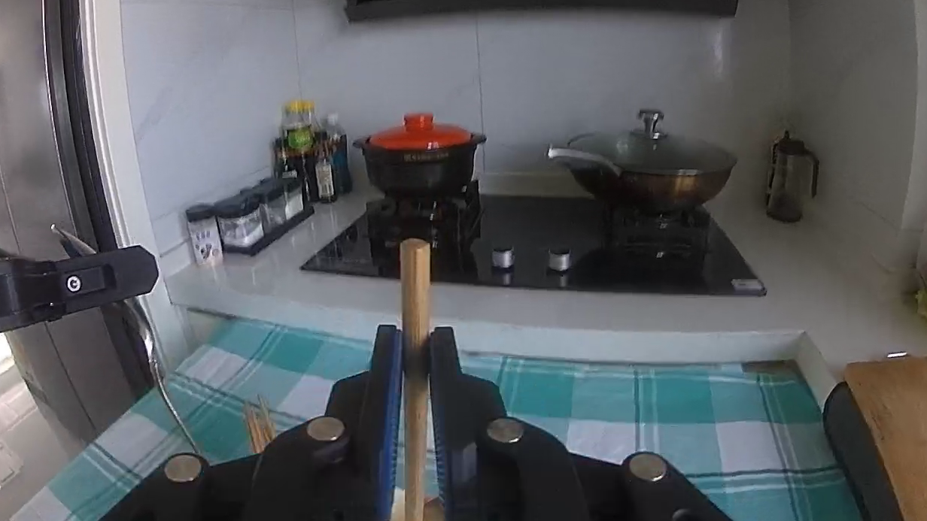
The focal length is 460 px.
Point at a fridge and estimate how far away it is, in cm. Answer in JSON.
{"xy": [83, 365], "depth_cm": 91.3}
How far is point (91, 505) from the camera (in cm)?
33.2
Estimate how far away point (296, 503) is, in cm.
6.1
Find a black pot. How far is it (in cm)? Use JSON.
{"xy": [439, 172], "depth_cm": 79.5}
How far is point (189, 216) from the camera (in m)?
0.747
